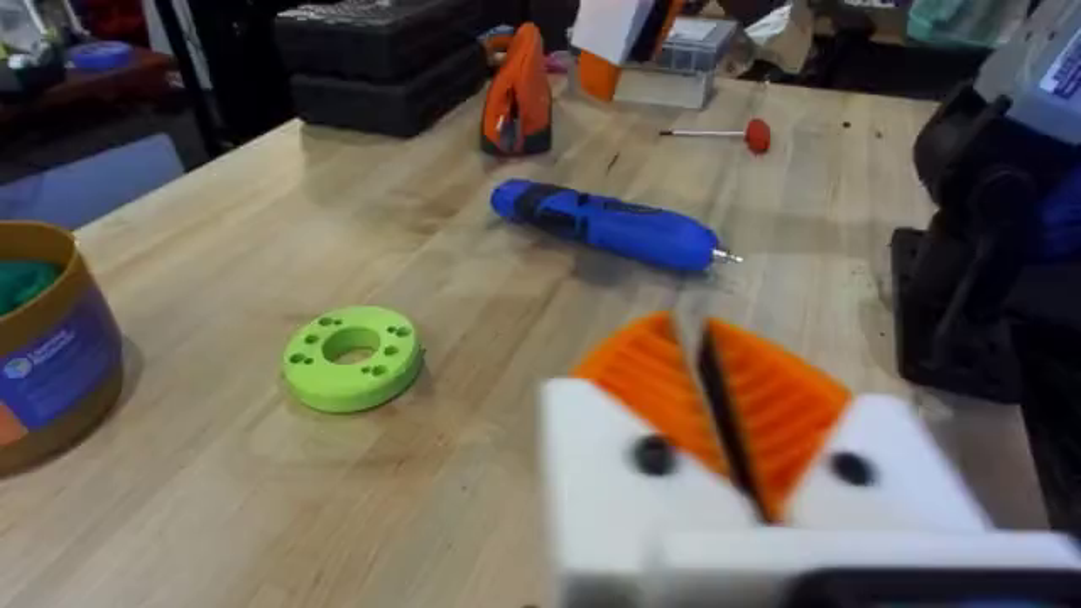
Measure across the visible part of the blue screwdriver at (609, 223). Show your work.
Real size ≈ 4.5 cm
Edge pixels: (602, 250), (616, 198)
Size in the image = sqrt((616 - 602)^2 + (250 - 198)^2) = 54 px
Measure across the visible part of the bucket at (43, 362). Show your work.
Real size ≈ 13.4 cm
Edge pixels: (62, 230), (62, 451)
Size in the image = 451 - 230 = 221 px
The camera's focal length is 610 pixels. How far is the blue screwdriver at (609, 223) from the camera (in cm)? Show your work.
Depth = focal length * real size / size in the image = 610 * 4.5 / 54 = 50.8 cm
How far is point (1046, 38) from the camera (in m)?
0.30
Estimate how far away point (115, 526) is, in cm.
32.4
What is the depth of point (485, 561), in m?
0.31
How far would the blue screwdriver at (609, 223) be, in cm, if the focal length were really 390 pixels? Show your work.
Depth = focal length * real size / size in the image = 390 * 4.5 / 54 = 32.5 cm
